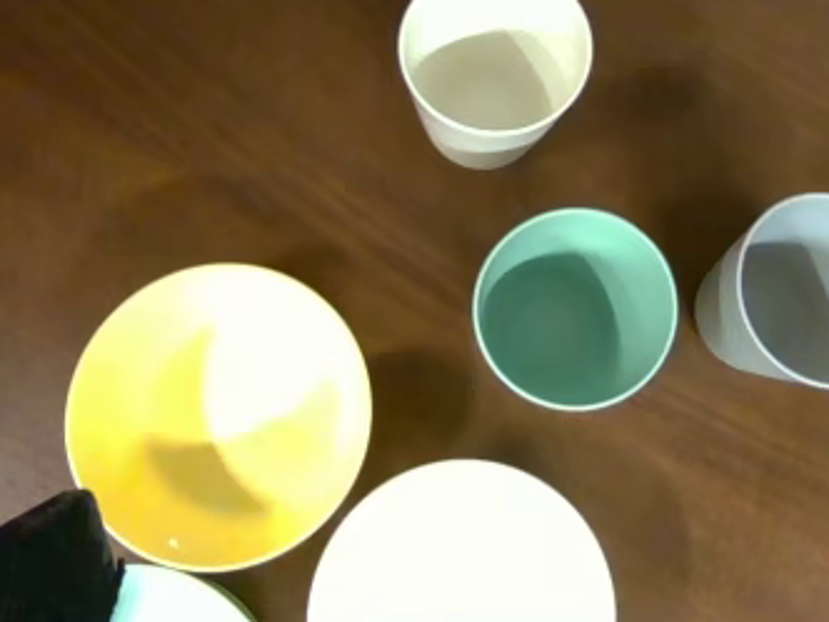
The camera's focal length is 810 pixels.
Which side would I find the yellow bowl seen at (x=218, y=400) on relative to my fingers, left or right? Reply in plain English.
Left!

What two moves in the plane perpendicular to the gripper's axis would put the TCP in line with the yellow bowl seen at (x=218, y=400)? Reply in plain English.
Shift 13.0 centimetres left and 15.3 centimetres down.

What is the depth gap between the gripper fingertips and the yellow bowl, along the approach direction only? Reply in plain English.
Roughly 22.7 centimetres.

